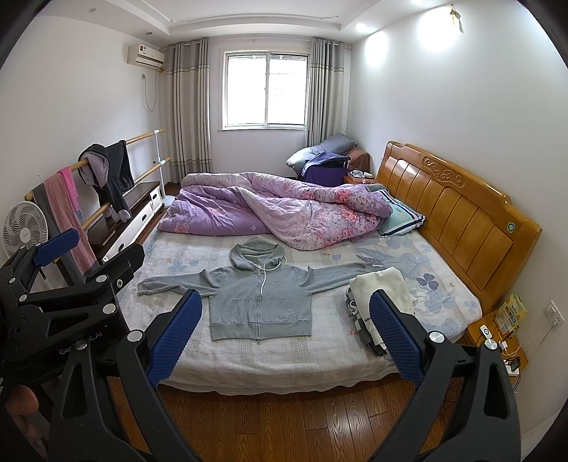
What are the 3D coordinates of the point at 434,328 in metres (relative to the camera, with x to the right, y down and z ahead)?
(0.686, 0.443, 0.769)

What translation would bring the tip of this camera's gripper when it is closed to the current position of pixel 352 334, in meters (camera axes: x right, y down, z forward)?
(0.266, 0.368, 0.652)

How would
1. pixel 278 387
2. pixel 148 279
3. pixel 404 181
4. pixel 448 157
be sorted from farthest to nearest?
pixel 404 181 → pixel 448 157 → pixel 148 279 → pixel 278 387

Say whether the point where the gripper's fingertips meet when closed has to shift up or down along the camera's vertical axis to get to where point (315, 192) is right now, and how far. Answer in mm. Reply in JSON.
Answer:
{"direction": "up", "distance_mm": 319}

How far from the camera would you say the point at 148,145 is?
2.604 m

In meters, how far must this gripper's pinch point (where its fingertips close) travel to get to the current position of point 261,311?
0.798

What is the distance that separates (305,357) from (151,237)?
1251 millimetres

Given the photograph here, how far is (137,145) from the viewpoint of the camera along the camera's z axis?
7.633ft

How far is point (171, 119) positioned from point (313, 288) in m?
3.525

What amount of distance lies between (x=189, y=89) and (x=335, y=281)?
3.532 m

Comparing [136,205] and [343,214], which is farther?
[136,205]

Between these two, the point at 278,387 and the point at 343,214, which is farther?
the point at 343,214

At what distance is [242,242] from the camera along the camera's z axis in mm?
1311

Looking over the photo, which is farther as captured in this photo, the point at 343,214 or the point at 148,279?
the point at 343,214

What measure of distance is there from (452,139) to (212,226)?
6.139 ft

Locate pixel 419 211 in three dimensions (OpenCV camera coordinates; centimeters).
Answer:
(106.4, -17.3, 151.3)

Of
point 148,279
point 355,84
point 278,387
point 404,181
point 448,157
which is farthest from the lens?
point 355,84

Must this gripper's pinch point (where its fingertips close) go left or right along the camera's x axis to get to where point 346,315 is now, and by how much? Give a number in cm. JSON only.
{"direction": "right", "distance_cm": 25.7}

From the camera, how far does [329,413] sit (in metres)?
0.810

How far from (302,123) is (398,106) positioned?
1.867 meters

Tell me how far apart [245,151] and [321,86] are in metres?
1.698

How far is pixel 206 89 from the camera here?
9.045ft

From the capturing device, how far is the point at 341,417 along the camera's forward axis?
784mm

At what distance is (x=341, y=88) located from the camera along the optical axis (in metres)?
2.995

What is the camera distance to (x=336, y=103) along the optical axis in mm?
3119

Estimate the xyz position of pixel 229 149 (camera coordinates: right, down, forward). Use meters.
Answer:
(-0.948, -1.406, 3.399)

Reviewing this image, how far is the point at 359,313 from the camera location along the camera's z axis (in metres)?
0.795
